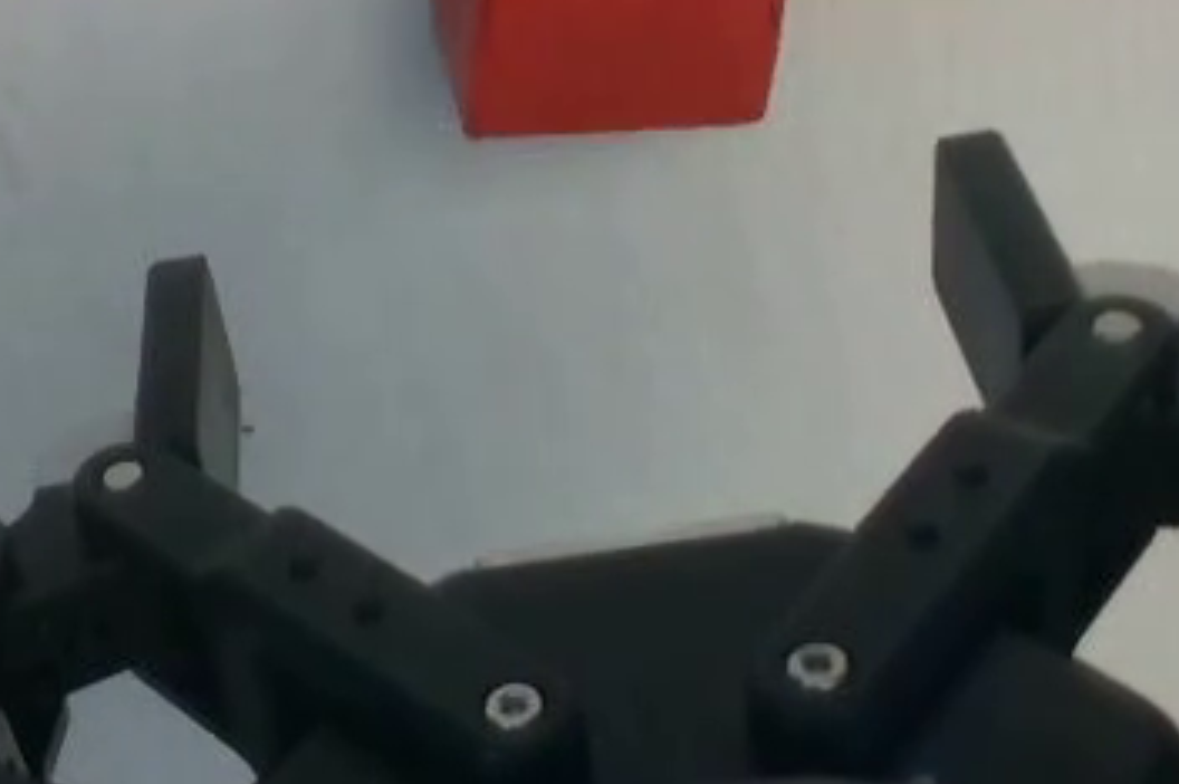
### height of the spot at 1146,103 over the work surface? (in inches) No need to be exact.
0

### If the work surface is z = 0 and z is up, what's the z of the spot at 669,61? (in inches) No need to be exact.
2

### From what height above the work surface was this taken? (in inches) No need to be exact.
14

